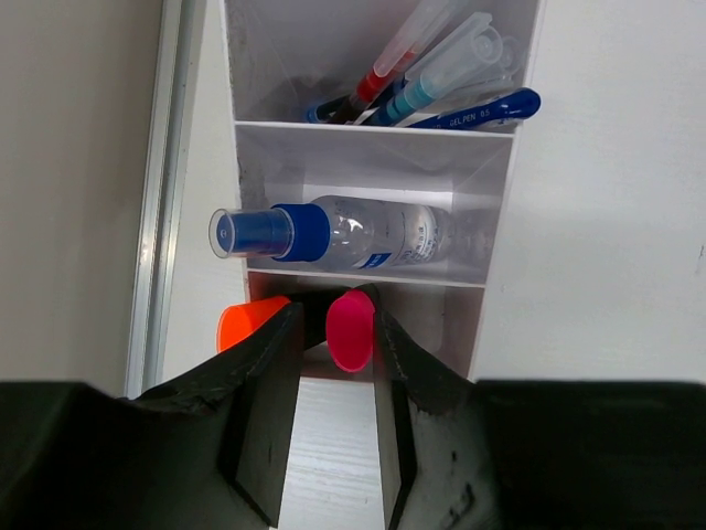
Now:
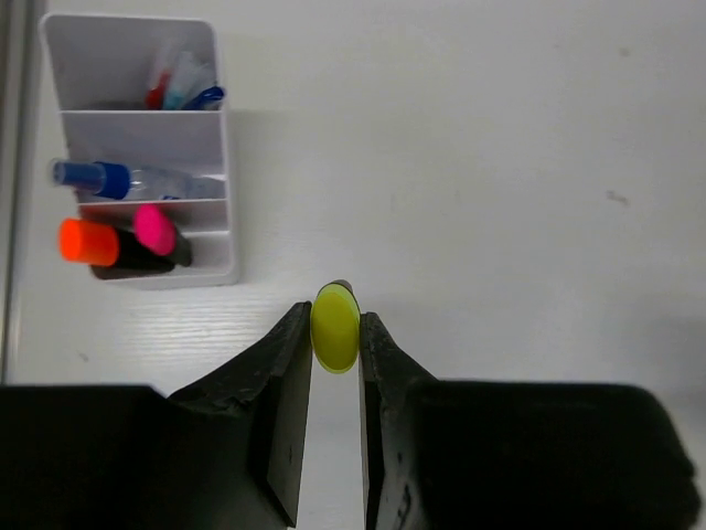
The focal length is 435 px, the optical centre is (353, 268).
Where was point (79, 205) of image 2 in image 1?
[249, 273]
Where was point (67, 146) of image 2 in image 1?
[239, 180]
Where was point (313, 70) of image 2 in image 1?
[601, 23]
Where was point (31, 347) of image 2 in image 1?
hidden
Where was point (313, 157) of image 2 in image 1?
[579, 173]
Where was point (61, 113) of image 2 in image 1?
[235, 125]
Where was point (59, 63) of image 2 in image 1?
[240, 33]
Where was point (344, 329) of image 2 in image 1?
moved
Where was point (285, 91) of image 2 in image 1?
[548, 59]
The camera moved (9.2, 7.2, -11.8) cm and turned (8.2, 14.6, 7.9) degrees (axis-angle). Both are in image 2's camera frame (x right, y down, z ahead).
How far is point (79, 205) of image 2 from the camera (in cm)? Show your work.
Same point in image 1: (249, 273)
Lens distortion: small
Without the rotation = (249, 273) rotated by (-8.2, -14.6, -7.9) degrees = (125, 364)
Disparity in y = 364 − 205 = 159 px
Pixels from centre = 364 − 268 = 96 px
Depth = (focal length × move down − pixels from centre × move ahead) / disparity = (435 × 7.2 − 96 × (-11.8)) / 159 = (3132 − (-1132.8)) / 159 = 4264.8 / 159 = 26.8 cm
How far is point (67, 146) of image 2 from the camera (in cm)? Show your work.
Same point in image 1: (239, 180)
Lens distortion: small
Without the rotation = (239, 180) rotated by (-8.2, -14.6, -7.9) degrees = (104, 263)
Disparity in y = 263 − 146 = 117 px
Pixels from centre = 263 − 268 = -5 px
Depth = (focal length × move down − pixels from centre × move ahead) / disparity = (435 × 7.2 − (-5) × (-11.8)) / 117 = (3132 − 59) / 117 = 3073 / 117 = 26.3 cm
